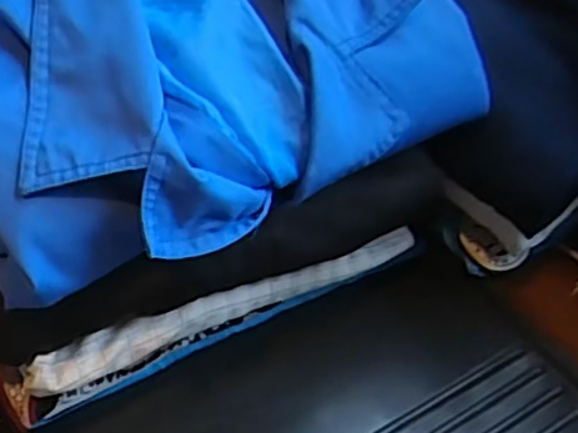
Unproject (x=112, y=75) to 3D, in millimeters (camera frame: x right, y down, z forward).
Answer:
(-82, -66, 340)

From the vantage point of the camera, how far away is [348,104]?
39.5cm

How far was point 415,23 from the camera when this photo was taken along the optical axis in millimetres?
428

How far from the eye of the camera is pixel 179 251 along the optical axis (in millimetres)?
339

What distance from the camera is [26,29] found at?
1.181ft

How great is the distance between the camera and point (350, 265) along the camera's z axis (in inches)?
19.71

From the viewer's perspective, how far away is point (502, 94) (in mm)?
497

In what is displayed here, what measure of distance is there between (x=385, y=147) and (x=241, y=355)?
0.628 feet

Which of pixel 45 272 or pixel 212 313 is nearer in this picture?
pixel 45 272

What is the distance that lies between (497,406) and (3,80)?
36.4 centimetres

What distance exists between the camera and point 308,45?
386 millimetres

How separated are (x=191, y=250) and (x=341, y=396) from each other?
0.682 ft

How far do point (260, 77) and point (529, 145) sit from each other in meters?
0.194

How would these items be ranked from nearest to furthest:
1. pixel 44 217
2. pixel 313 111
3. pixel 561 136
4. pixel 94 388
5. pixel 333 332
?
1. pixel 44 217
2. pixel 313 111
3. pixel 94 388
4. pixel 561 136
5. pixel 333 332

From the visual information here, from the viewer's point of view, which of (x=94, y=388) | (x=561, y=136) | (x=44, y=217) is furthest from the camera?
(x=561, y=136)

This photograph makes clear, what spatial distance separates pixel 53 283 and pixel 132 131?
8.1 centimetres

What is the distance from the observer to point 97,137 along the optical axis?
32.9 centimetres

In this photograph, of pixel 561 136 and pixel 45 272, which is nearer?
pixel 45 272

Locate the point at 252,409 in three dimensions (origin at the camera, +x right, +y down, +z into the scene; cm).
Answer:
(-2.5, 13.0, 48.7)

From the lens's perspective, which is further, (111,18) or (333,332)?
(333,332)

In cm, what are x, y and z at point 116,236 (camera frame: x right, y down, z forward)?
(-8.2, 1.0, 34.2)

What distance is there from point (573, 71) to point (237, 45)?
0.228m

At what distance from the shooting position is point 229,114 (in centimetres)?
35.3
